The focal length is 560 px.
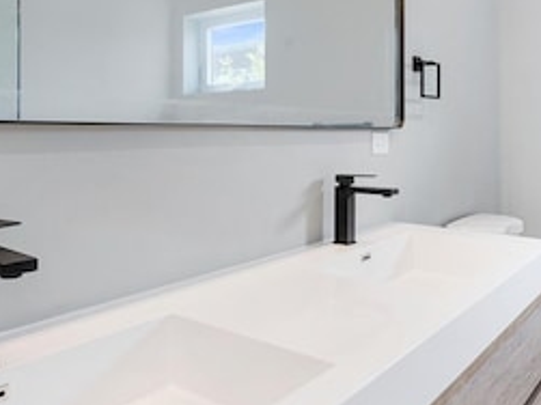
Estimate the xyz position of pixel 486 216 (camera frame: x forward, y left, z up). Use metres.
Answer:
(2.34, -0.89, -0.04)

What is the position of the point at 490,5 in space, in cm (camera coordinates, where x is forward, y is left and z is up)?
(256, -105, 95)

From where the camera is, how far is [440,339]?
912 mm

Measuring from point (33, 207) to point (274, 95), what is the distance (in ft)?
2.11

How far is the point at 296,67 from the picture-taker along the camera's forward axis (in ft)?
4.52

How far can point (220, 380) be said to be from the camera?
90cm

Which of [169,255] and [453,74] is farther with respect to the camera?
[453,74]

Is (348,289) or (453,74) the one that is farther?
(453,74)

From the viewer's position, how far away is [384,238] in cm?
160

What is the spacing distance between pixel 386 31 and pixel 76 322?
1323 millimetres

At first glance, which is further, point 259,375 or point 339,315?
point 339,315

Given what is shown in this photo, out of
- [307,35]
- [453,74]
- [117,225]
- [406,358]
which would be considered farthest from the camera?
[453,74]

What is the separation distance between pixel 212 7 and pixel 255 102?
0.23 m

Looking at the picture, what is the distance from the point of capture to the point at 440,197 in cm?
216

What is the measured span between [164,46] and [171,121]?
145mm

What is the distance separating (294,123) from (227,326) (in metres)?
0.61

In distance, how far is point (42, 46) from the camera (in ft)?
2.71

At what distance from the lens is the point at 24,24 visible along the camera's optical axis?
2.63ft

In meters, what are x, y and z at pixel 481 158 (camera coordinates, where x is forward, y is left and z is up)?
(2.51, -0.95, 0.21)

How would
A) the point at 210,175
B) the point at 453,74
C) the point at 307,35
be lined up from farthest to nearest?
the point at 453,74
the point at 307,35
the point at 210,175

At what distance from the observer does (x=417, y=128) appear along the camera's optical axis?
6.45ft

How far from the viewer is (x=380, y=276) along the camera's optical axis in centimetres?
153

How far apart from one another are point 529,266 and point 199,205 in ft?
2.61
